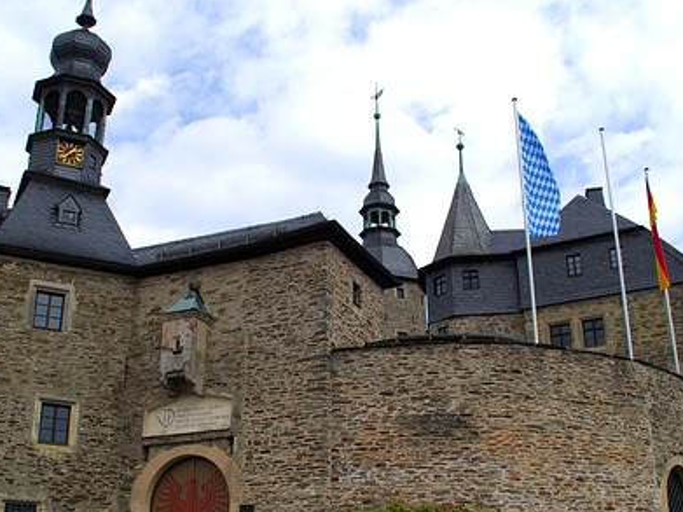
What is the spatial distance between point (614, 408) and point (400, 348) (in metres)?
4.23

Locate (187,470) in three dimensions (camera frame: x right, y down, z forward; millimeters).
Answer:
(-2915, 4077, 16682)

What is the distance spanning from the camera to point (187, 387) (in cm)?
1680

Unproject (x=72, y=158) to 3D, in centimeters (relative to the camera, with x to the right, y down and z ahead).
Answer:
(-656, -238, 2170)

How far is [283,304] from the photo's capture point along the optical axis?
1681cm

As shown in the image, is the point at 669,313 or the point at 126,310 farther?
the point at 669,313

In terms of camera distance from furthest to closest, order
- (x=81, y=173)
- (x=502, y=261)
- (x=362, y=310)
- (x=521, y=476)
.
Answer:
(x=502, y=261) → (x=81, y=173) → (x=362, y=310) → (x=521, y=476)

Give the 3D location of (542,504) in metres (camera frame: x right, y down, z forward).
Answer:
(3.46, 4.27, 15.13)

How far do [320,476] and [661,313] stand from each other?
14.6 meters

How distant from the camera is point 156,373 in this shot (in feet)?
58.2

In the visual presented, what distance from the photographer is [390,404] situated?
51.1 feet

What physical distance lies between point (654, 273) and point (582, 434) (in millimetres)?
12027

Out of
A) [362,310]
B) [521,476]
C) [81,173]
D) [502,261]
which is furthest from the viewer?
[502,261]

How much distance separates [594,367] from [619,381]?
61 centimetres

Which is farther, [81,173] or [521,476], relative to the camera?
[81,173]

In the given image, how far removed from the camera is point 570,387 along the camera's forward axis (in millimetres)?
16213

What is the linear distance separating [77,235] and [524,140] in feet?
35.7

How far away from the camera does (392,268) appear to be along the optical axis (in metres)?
32.2

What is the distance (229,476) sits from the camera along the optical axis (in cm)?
1589

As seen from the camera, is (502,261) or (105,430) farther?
(502,261)

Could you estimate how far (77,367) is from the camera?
695 inches

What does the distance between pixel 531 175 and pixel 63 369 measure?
11.8 m

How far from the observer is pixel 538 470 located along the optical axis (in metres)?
15.3
